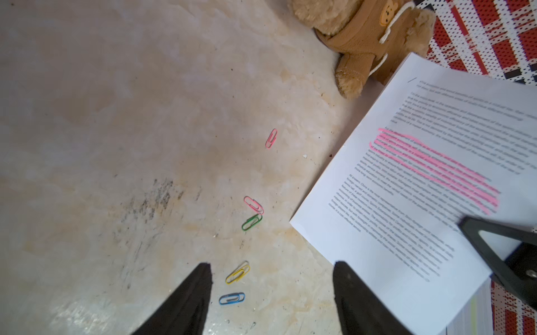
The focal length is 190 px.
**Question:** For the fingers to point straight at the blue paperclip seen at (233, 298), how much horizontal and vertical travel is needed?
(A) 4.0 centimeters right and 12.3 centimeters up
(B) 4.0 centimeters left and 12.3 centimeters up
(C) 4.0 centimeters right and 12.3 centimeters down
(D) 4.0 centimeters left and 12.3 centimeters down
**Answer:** D

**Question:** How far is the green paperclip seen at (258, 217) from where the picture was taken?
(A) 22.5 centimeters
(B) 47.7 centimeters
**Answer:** A

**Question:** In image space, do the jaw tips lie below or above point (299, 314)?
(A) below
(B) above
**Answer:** B

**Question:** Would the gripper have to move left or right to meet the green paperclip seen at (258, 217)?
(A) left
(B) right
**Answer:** A

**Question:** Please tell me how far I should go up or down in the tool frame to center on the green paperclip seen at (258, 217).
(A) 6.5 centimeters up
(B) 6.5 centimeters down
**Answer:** B

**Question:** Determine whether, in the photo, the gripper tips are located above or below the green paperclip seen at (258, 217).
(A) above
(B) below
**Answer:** B

